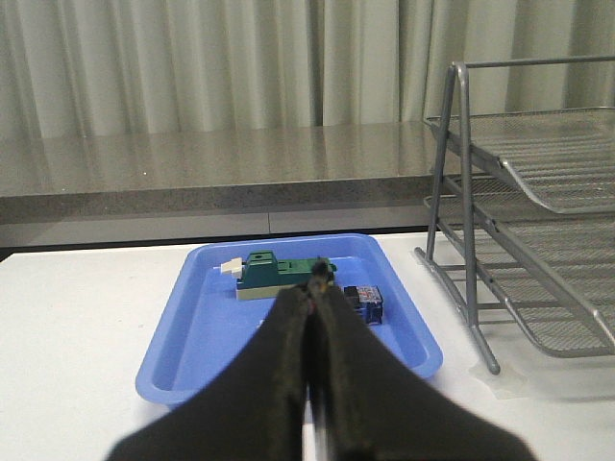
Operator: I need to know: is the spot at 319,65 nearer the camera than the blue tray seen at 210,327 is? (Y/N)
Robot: N.
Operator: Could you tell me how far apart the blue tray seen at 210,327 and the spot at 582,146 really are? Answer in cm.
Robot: Best guess: 49cm.
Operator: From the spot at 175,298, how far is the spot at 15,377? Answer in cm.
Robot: 16cm or so.
